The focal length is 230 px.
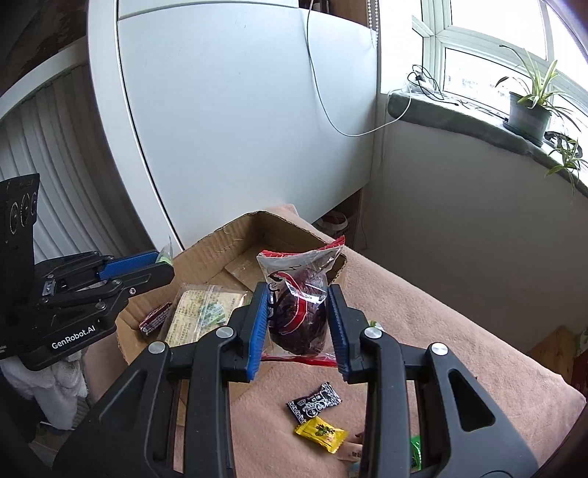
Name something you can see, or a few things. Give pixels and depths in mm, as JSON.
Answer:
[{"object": "flat printed packet", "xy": [199, 313], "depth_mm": 222}, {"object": "white panel", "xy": [239, 129], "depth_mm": 329}, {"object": "box", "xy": [221, 239], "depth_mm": 308}, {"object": "small dark red bar", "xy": [154, 318], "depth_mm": 226}, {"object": "pink blanket", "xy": [423, 324], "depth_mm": 234}]

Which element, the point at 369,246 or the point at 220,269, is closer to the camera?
the point at 220,269

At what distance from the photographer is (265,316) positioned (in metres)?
0.102

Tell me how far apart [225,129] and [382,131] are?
50.2 centimetres

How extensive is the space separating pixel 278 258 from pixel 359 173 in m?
0.625

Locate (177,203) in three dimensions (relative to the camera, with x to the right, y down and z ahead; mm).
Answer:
(-178, -44, 310)

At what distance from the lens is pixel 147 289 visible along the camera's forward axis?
13.1 centimetres

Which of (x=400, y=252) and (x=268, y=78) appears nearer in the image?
(x=268, y=78)

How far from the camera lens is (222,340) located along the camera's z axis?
73 mm

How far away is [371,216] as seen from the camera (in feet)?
2.673

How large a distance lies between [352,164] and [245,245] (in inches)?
16.77

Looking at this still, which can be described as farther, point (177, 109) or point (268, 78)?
point (268, 78)

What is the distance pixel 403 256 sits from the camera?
77.6 centimetres

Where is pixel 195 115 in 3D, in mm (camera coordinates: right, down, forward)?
(-139, -165, 266)

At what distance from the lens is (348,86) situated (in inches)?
17.85

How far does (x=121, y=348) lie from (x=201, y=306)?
0.361 ft

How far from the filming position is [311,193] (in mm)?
548

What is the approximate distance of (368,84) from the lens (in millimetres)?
505
